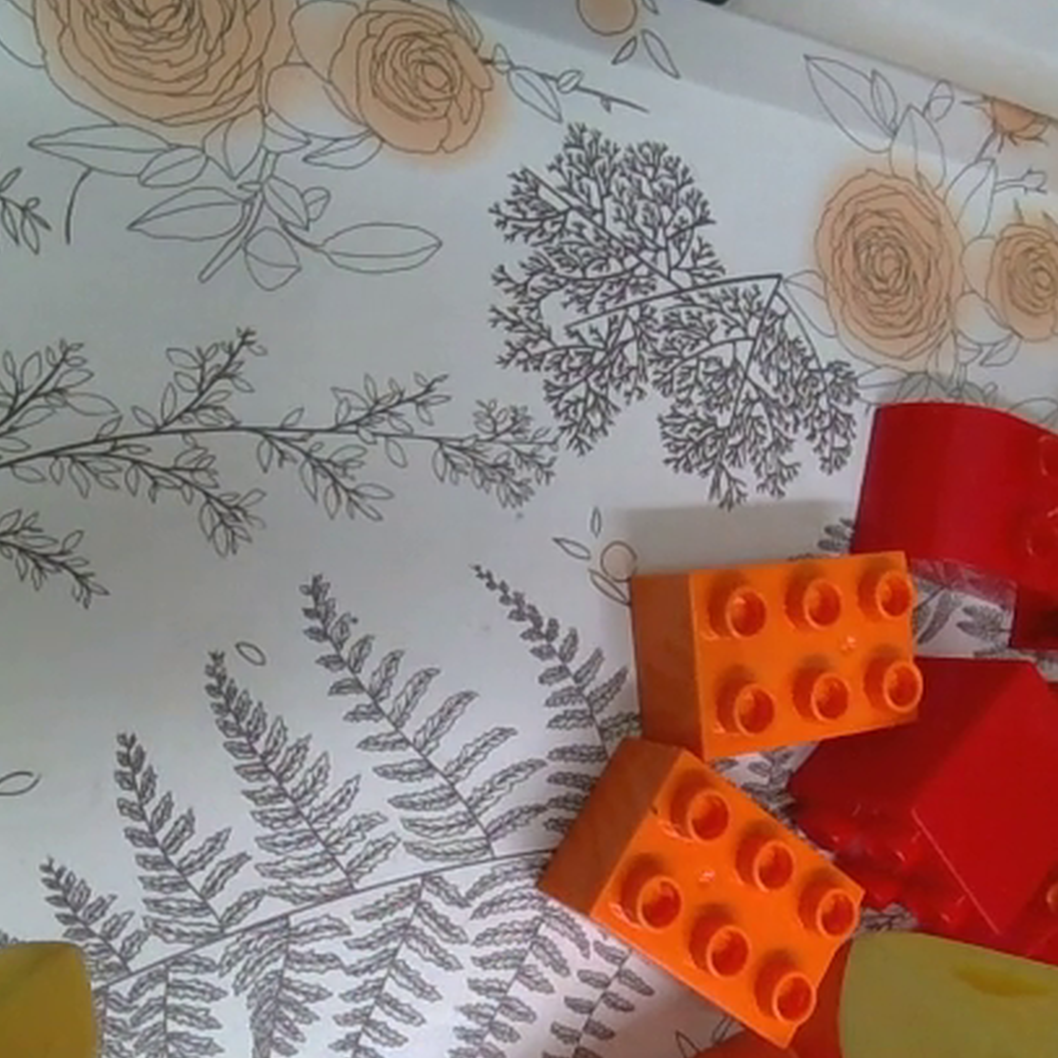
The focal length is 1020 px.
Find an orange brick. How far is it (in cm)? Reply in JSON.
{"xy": [671, 859], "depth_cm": 16.4}
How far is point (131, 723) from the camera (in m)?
0.15
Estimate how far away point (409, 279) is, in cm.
16.9
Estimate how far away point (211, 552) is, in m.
0.16
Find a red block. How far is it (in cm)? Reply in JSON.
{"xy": [950, 812], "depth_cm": 17.1}
